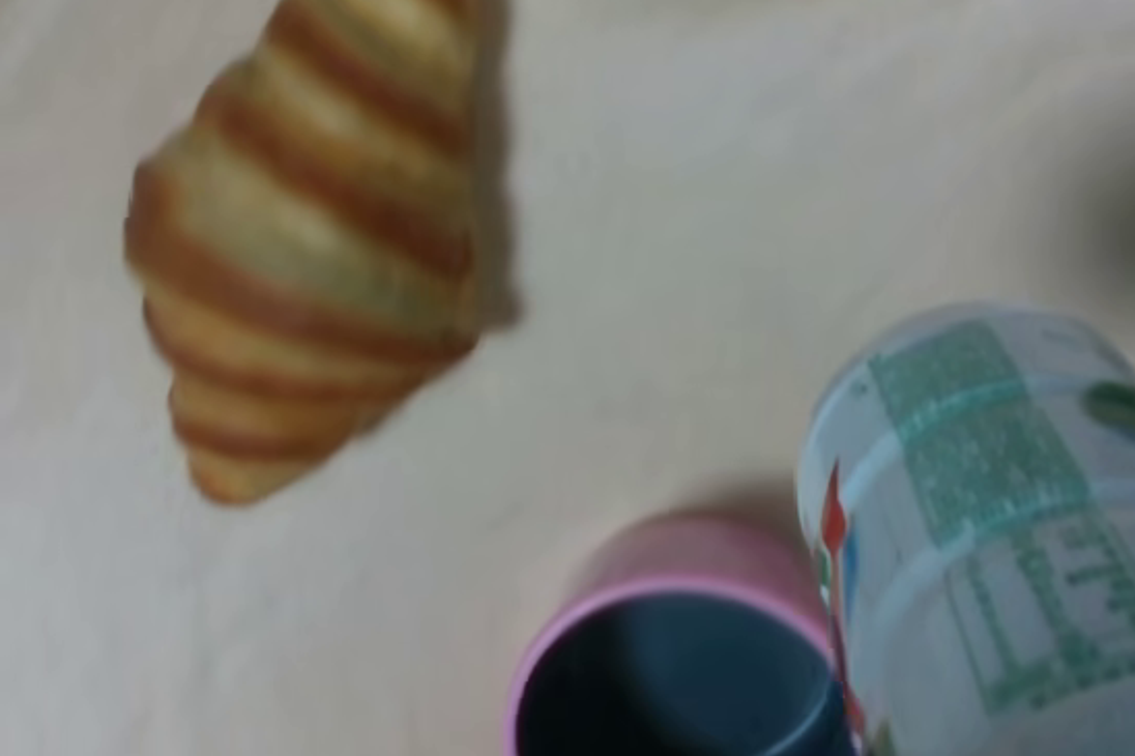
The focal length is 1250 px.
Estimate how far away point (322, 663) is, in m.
0.344
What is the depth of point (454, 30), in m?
0.275
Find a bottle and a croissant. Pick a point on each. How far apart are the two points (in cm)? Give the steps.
Bottle: pixel (1034, 616), depth ≈ 11.2 cm
Croissant: pixel (319, 222), depth ≈ 26.4 cm
Gap across the image ≈ 12.3 cm
Depth gap = 26.4 − 11.2 = 15.2 cm
Total distance = √(gap across the image² + depth gap²) = √(12.3² + 15.2²) = 19.6 cm
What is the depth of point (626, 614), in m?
0.322
